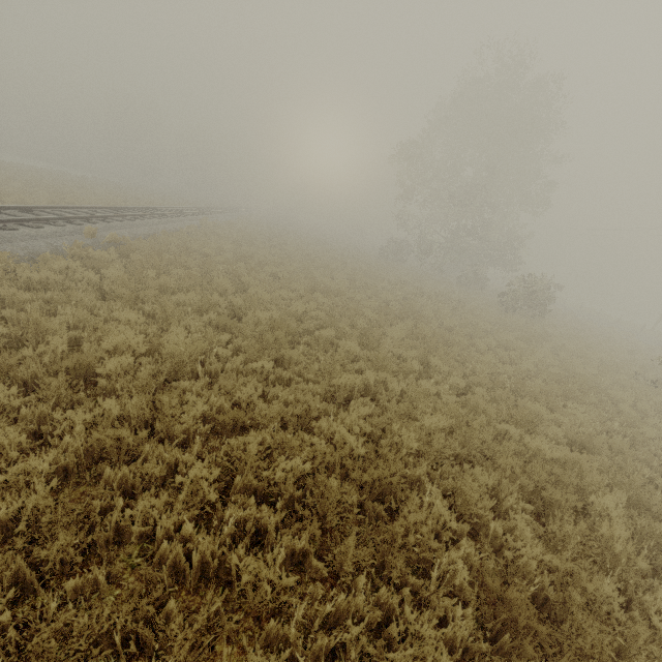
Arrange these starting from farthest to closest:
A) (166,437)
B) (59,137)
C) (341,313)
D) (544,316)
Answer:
1. (59,137)
2. (544,316)
3. (341,313)
4. (166,437)

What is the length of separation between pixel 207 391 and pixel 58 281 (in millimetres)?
5941

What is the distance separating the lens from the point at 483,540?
4.45 m

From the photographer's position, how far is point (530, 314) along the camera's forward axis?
22.2 meters

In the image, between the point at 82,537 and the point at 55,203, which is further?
the point at 55,203

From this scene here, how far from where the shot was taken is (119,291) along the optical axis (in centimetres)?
836

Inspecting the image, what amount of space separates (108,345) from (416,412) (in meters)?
5.88

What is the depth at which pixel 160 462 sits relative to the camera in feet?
13.1

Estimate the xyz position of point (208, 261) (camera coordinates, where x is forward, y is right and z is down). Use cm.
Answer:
(1312, -486, -277)

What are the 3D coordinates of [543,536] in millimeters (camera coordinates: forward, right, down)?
(4742, 3045, 2942)

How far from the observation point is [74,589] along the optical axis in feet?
9.23

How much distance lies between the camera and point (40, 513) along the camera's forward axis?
3100 mm

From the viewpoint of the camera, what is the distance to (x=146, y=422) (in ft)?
15.8

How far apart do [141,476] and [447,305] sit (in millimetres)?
18051

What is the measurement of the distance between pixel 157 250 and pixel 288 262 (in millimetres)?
7264

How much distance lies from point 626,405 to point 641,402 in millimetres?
1179

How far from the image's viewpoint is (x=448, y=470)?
5434 millimetres

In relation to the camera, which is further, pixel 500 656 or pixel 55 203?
pixel 55 203

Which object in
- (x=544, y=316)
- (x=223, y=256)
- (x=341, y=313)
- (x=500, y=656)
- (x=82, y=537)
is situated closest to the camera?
(x=82, y=537)

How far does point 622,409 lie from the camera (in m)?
9.58

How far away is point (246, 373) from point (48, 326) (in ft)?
12.0

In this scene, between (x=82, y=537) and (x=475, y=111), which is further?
(x=475, y=111)
